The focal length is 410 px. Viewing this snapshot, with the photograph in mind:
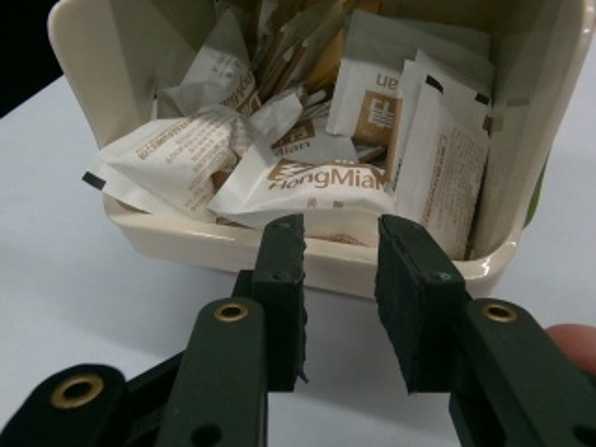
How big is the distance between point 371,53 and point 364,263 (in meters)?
0.10

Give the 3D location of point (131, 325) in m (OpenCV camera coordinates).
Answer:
(-0.073, 0.045, 0.179)

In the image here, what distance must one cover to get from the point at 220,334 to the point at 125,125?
0.355ft

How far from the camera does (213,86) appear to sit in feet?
0.55

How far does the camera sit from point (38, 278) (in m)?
0.20

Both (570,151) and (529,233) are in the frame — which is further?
(570,151)

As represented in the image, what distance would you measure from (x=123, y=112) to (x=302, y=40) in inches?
3.56

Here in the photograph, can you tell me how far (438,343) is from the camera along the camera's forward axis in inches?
2.95

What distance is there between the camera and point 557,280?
167mm

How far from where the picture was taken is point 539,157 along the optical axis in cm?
9.8

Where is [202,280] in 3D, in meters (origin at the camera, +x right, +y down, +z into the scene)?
(-0.045, 0.027, 0.191)

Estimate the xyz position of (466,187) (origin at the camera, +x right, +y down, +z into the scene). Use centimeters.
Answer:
(6.2, -1.3, 14.7)

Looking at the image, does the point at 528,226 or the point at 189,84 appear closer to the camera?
the point at 189,84

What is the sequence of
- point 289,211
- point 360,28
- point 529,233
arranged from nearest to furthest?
1. point 289,211
2. point 360,28
3. point 529,233

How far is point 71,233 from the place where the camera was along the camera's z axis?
0.22 meters

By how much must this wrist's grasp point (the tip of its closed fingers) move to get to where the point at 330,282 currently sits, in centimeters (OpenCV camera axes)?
(-0.2, 1.2, 1.2)

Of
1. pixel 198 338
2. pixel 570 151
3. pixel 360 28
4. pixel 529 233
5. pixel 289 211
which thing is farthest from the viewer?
pixel 570 151

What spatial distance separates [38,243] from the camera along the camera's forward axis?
0.22 m

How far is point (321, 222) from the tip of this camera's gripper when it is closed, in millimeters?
9

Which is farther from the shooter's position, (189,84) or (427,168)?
(189,84)

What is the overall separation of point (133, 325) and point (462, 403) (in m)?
0.15

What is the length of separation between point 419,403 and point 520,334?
0.297ft

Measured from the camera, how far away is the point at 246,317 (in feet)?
0.22

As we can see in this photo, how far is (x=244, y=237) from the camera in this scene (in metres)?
0.12

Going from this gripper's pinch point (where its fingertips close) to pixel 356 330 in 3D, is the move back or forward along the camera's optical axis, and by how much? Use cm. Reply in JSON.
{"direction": "forward", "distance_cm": 5.1}

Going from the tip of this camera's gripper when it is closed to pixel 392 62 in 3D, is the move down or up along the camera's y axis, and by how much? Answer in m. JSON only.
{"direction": "up", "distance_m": 0.071}

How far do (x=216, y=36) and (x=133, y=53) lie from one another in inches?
1.77
